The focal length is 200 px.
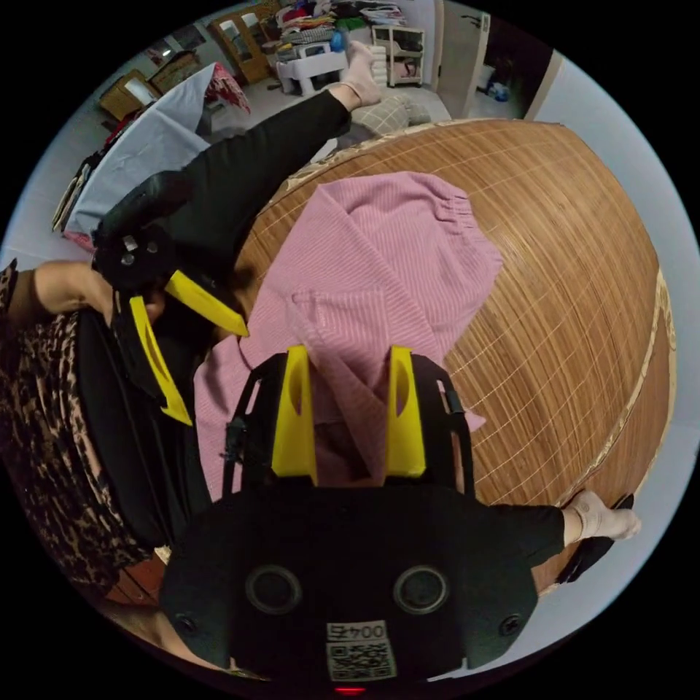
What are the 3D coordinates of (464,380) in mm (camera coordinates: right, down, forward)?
(168, 36, 268)

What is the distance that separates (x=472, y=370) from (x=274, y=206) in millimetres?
442

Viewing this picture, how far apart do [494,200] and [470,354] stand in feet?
0.982

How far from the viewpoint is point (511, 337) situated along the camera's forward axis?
0.257 m

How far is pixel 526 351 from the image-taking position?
0.827 ft

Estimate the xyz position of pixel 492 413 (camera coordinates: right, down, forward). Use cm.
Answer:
(22.0, 8.9, 25.9)

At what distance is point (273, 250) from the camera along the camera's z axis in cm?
30.5

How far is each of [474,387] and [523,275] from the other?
21.1 cm

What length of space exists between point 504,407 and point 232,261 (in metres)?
0.523

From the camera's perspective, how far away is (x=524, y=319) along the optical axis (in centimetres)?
25.3

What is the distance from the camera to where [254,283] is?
309 millimetres

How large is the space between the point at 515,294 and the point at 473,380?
16.0 cm

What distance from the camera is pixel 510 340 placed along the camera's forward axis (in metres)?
0.257

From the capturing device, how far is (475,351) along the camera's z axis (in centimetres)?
26.6

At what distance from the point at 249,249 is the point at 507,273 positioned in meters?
0.445

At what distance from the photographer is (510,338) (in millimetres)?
257

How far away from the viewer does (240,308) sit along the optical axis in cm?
31.1

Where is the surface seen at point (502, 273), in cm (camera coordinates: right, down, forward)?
(24.8, -13.1, 25.9)
